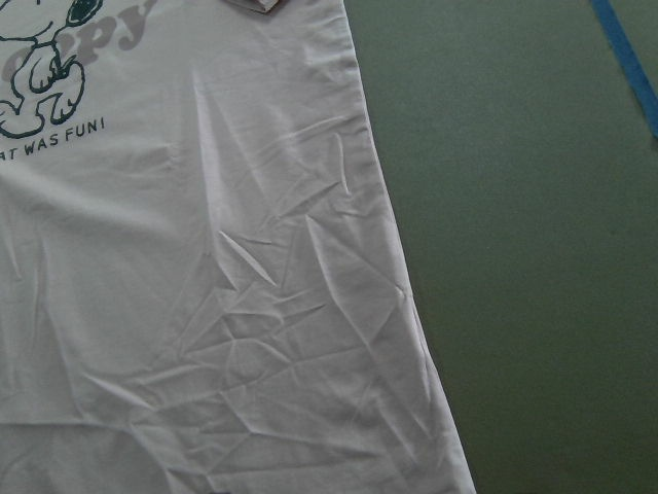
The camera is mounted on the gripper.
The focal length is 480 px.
The photo places the surface at 244,285 at a depth of 0.282 metres.
Out of the surface at 269,225 and the surface at 533,304, closest to the camera is the surface at 533,304.
The distance from the camera to the surface at 454,151 comes out to 0.279 metres.
